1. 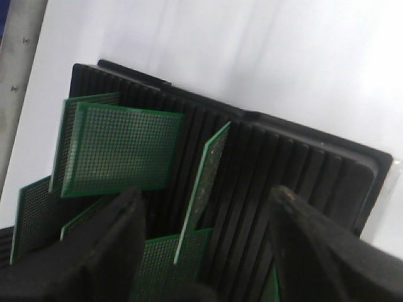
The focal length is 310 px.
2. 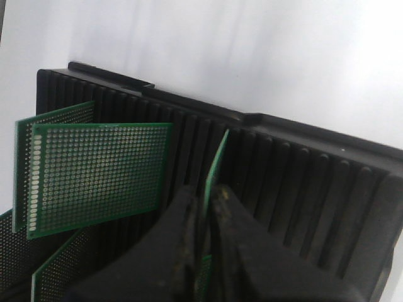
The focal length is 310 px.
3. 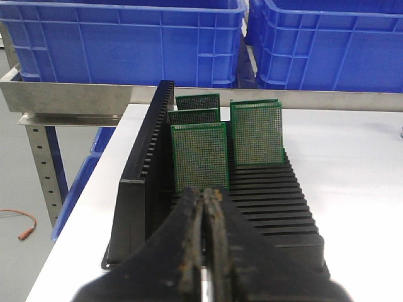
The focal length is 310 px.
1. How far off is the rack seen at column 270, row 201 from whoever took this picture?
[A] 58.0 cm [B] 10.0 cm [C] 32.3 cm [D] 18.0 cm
[C] 32.3 cm
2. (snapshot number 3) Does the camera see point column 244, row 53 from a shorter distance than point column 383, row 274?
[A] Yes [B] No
[B] No
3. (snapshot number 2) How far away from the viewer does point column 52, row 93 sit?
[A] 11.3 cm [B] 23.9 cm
[B] 23.9 cm
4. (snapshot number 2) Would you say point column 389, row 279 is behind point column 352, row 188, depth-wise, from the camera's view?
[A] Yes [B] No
[A] Yes
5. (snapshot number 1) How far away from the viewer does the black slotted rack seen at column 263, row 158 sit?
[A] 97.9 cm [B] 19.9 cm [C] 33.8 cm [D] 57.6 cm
[B] 19.9 cm
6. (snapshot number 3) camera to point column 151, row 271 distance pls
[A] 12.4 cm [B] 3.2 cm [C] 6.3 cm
[C] 6.3 cm
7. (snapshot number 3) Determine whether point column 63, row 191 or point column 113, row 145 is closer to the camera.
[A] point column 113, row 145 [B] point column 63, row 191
[A] point column 113, row 145
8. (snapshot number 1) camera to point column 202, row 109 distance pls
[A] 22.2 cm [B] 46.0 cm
[A] 22.2 cm
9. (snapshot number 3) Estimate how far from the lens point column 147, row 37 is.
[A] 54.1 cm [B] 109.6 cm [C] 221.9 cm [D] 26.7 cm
[A] 54.1 cm
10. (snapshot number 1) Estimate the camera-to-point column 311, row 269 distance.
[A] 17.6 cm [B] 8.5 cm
[B] 8.5 cm
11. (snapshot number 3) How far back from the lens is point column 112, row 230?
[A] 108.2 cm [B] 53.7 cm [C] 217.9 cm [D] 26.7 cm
[D] 26.7 cm
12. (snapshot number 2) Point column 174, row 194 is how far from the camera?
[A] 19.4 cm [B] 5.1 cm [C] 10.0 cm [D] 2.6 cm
[A] 19.4 cm
